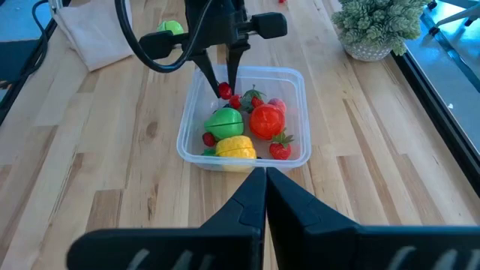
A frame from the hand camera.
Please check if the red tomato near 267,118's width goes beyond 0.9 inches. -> yes
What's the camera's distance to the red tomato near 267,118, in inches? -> 14 inches
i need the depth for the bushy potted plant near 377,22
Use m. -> 0.40 metres
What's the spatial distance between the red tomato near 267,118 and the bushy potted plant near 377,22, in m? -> 0.25 metres
